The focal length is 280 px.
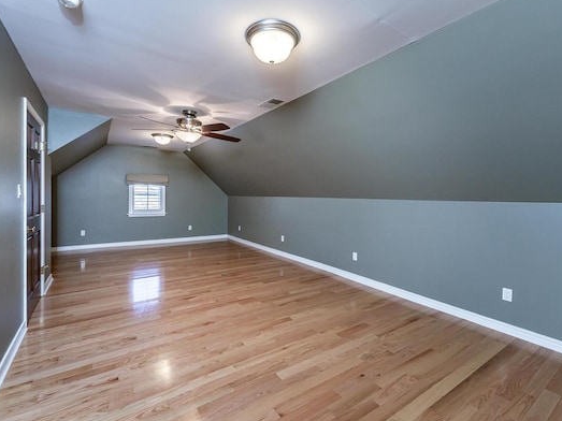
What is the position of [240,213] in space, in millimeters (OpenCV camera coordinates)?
(-1056, 58, 7255)

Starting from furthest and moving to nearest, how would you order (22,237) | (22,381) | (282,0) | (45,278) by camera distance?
1. (45,278)
2. (22,237)
3. (22,381)
4. (282,0)

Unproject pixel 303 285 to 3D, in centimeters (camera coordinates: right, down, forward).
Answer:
(32, 104, 396)

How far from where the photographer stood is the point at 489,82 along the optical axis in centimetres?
189

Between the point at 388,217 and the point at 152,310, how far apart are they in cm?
307

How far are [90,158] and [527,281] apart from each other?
7.47m

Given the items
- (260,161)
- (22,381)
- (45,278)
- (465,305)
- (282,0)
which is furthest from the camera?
(260,161)

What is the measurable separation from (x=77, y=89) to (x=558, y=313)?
16.5 ft

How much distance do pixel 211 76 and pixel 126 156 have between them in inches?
188

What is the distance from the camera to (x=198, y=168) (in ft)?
24.0

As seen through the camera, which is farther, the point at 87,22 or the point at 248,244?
the point at 248,244

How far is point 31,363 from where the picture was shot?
81.7 inches

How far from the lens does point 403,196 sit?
3496 mm

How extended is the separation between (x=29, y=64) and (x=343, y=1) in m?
2.73

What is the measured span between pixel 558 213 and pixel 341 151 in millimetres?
2069

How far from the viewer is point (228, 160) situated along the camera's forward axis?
5643mm

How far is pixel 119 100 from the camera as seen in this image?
10.6ft

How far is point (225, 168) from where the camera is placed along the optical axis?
241 inches

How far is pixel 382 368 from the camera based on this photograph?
6.79ft

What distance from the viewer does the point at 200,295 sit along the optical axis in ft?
11.5

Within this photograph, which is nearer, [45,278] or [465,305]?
[465,305]

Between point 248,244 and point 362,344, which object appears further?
point 248,244

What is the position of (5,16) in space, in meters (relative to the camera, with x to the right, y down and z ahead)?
(-1.79, -1.26, 1.80)
